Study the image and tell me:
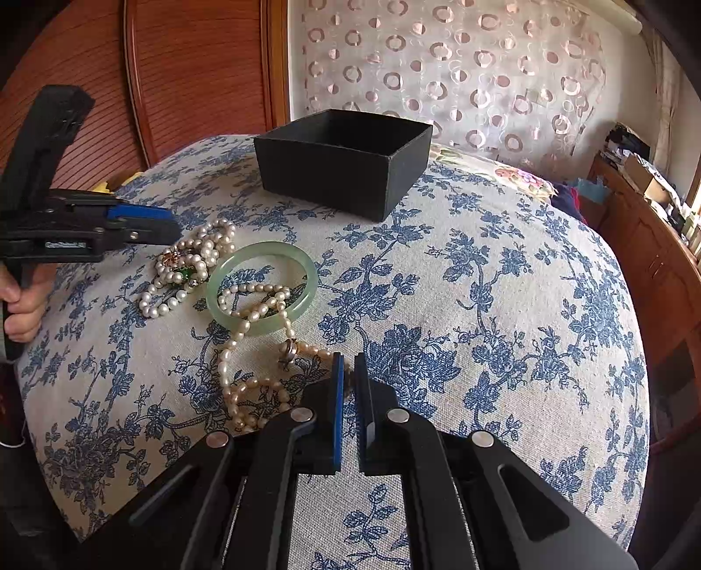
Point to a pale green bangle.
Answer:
(312,280)

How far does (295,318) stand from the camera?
5.77 inches

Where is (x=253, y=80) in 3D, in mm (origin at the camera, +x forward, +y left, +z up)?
(905, 451, 1011)

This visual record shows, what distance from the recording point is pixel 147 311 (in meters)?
0.143

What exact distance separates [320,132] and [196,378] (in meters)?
0.279

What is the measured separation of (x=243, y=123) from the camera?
1.006m

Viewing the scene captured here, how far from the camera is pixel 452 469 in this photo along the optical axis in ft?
0.210

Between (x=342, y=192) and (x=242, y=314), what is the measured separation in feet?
0.394

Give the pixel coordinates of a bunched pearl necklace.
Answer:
(189, 267)

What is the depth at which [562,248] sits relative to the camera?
7.85 inches

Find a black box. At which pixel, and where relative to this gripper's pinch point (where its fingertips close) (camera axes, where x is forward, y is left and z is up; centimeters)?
[345,159], offset (4.8, 0.3, 13.4)

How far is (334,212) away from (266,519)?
210 millimetres

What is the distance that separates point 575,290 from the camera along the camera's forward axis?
166 millimetres

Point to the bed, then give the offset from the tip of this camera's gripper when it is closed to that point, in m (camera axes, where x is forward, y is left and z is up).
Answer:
[503,280], offset (0.040, -0.109, 0.047)

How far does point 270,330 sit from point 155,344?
0.077 meters

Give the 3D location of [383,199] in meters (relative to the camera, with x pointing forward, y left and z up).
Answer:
(0.188, -0.025, 0.070)

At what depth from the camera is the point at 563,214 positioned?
24.3cm

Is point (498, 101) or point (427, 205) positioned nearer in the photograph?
point (427, 205)

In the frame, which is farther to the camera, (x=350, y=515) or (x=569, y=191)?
(x=569, y=191)

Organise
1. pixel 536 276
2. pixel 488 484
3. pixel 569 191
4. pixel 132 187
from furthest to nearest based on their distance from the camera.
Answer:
pixel 569 191
pixel 132 187
pixel 536 276
pixel 488 484

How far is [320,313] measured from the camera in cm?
15.1
